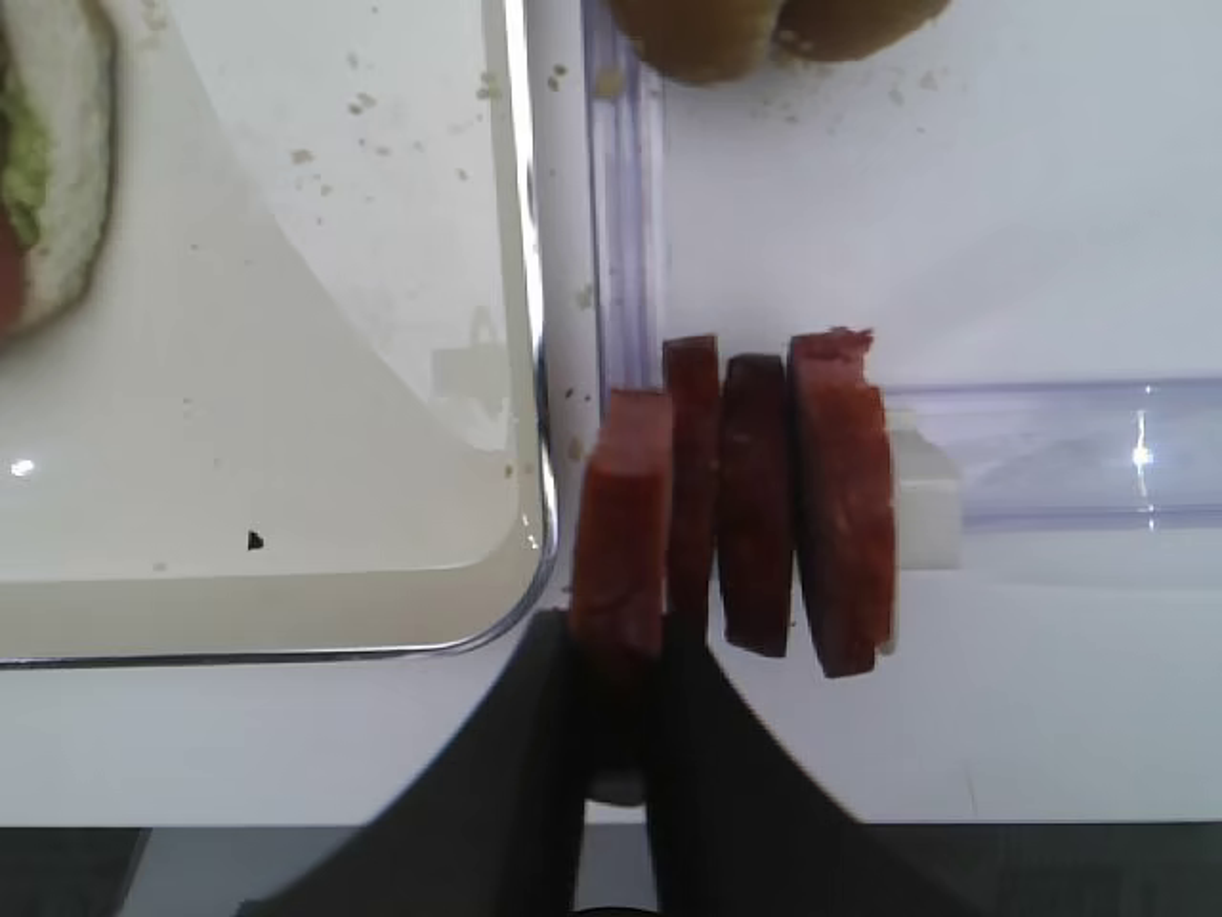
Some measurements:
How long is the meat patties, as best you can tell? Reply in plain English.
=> In the real world, the longest dimension of the meat patties is about 5.5 centimetres.
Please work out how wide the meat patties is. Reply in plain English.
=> The meat patties is roughly 1.3 centimetres across.
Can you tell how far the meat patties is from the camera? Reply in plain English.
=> The camera sees the meat patties at a depth of 16.0 centimetres.
